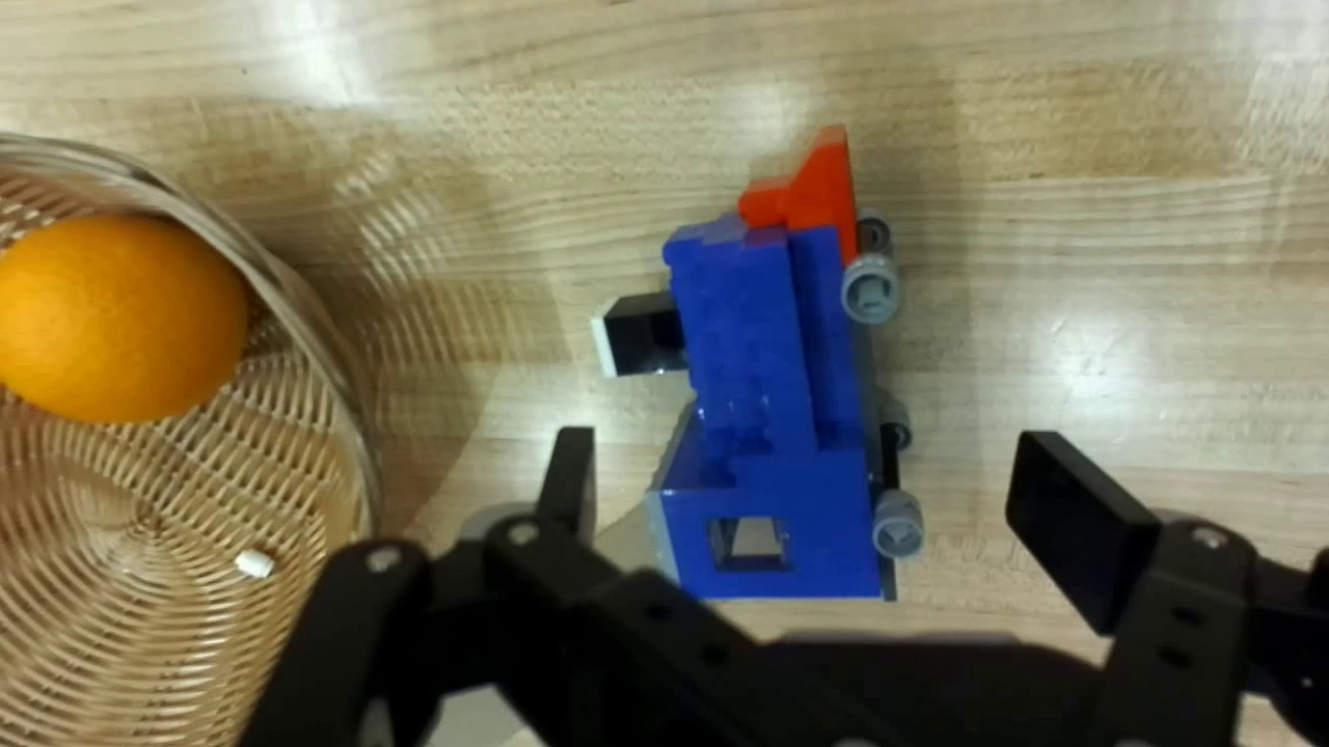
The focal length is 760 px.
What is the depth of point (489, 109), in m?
0.202
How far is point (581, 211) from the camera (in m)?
0.209
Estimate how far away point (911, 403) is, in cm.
21.5
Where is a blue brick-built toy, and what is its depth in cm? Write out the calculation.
Pixel: (786, 517)
Opposite edges: (752, 186), (792, 596)
Apparent span = sqrt((792 - 752)^2 + (596 - 186)^2) = 412 px
Actual span ≈ 9.6 cm
Distance from the camera = focal length * actual span / apparent span = 760 * 9.6 / 412 = 17.7 cm
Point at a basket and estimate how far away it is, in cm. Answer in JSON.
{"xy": [140, 626], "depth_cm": 28.1}
